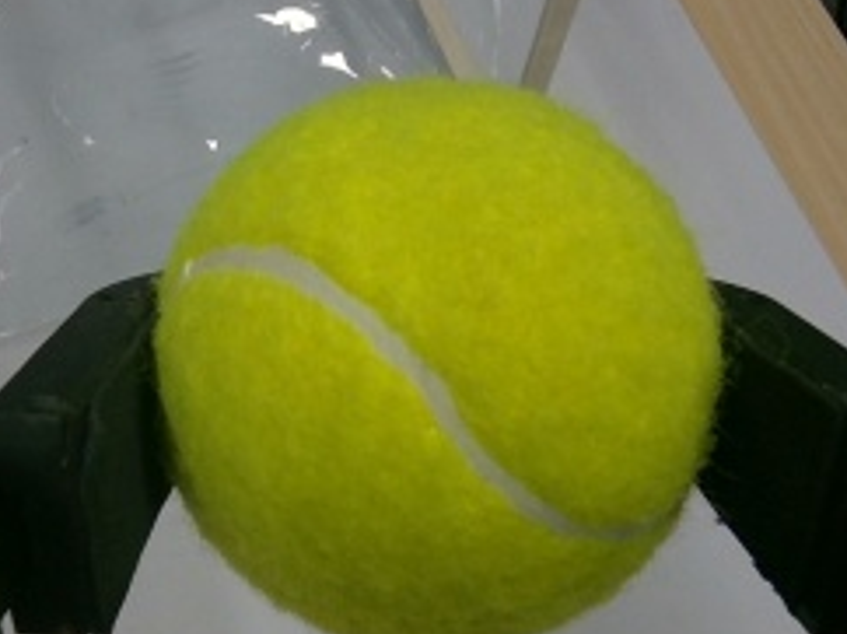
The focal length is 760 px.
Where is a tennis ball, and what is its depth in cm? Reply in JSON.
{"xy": [439, 345], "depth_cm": 6.4}
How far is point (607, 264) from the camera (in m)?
0.069
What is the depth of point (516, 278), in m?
0.066
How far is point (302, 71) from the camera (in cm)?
30.2
